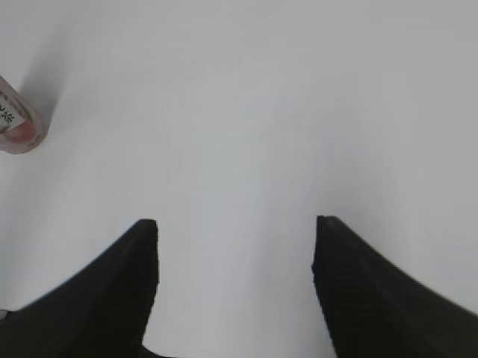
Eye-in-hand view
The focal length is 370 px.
[request] How much lateral travel brings the tool tip in line with the bottle?
Options: left by 9.7 inches | right by 9.7 inches
[reply] left by 9.7 inches
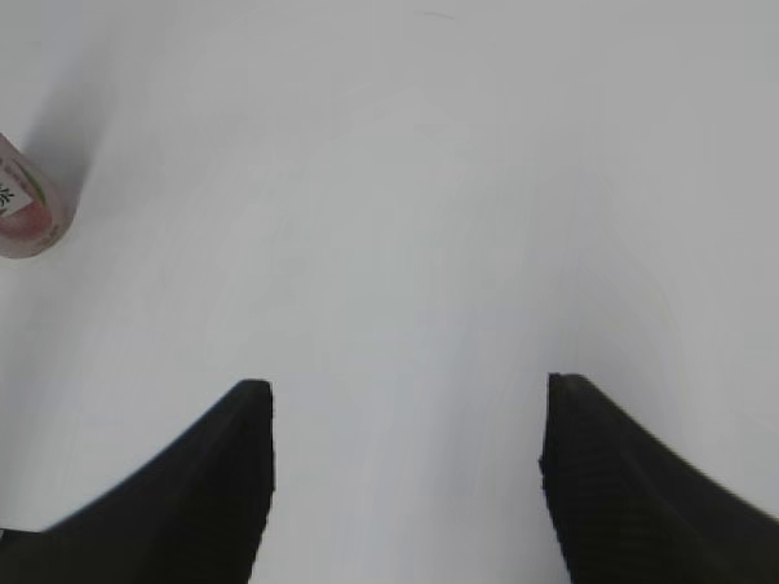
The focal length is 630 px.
[request] How much lateral travel brings the tool tip in line with the bottle?
Options: right by 9.9 inches | left by 9.9 inches
[reply] left by 9.9 inches
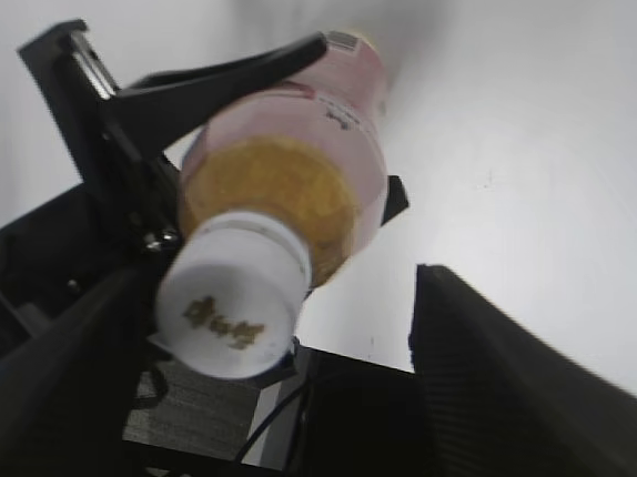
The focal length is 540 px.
[request] How much lateral travel brings the tool tip in line with the cap?
[reply] left by 0.4 inches
